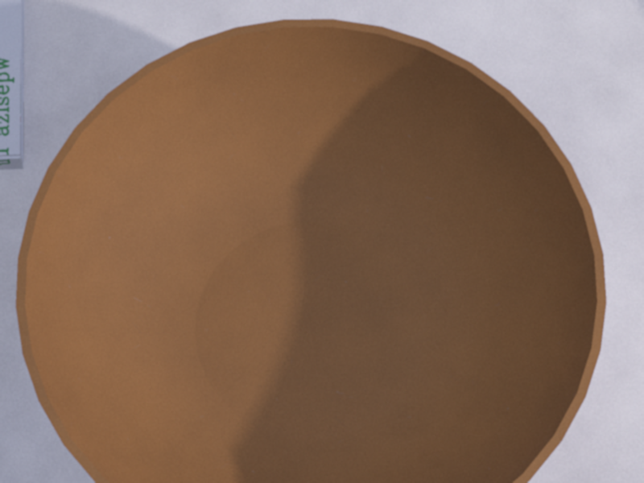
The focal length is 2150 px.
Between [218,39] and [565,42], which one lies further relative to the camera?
[565,42]

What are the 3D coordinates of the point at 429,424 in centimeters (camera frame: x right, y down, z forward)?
(3.5, 6.0, 70.8)

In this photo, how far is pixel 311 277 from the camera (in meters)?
0.73

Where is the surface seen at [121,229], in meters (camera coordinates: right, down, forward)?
(-0.067, -0.004, 0.720)

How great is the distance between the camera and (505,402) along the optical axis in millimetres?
698

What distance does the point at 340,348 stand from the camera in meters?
0.72

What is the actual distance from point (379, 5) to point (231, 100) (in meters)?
0.08

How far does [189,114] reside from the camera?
28.56 inches

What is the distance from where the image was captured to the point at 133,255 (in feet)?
2.37

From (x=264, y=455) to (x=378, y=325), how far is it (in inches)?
2.34

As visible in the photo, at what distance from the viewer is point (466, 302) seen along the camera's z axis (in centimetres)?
72.4

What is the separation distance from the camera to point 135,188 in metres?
0.72

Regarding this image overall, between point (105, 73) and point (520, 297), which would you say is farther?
point (105, 73)

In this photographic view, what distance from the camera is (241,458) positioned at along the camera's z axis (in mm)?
704

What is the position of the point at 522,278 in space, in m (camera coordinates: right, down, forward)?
(0.067, 0.012, 0.714)

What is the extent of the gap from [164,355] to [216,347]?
18 mm

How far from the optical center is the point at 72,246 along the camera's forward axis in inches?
27.77

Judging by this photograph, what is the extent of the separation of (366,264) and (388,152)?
0.04 metres

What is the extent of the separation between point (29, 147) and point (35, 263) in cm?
7.6

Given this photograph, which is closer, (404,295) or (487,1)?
(404,295)
